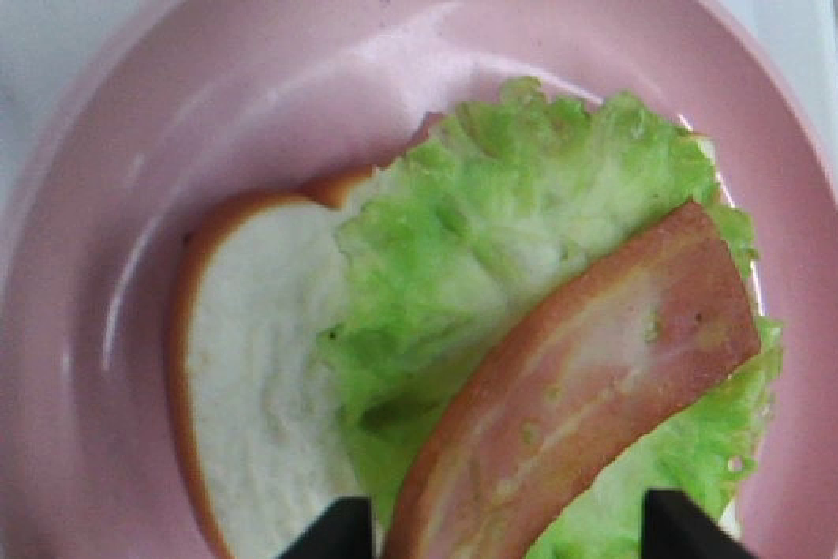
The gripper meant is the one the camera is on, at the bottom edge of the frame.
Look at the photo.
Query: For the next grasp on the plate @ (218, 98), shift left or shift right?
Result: left
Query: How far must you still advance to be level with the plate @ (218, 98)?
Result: 5.9 centimetres
